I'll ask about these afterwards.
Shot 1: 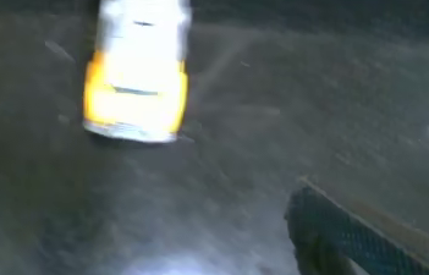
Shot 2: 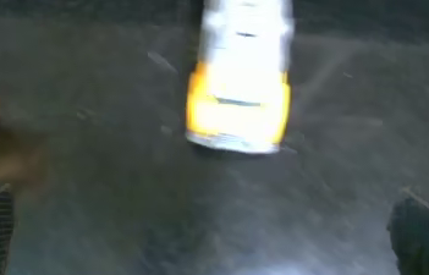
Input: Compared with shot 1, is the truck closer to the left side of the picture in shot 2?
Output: no
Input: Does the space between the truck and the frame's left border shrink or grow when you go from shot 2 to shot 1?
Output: shrink
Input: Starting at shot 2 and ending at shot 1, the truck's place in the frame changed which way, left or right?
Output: left
